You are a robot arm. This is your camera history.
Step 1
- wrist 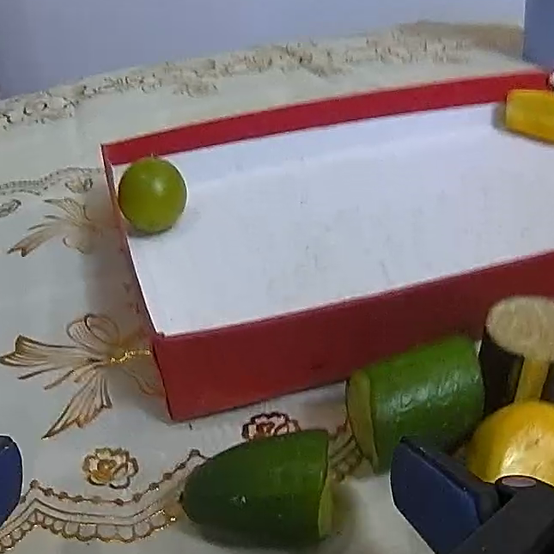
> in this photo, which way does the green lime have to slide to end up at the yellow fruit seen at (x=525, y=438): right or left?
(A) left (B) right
(B) right
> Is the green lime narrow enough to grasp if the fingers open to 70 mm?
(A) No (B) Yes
(B) Yes
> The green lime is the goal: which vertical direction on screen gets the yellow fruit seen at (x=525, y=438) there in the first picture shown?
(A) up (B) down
(A) up
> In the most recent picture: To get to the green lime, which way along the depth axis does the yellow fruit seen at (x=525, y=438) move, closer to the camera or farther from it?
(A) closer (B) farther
(B) farther
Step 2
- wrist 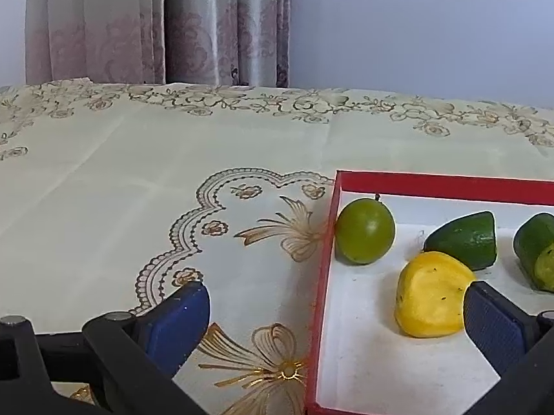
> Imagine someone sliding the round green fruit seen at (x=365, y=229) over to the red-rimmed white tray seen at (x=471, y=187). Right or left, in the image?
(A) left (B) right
(B) right
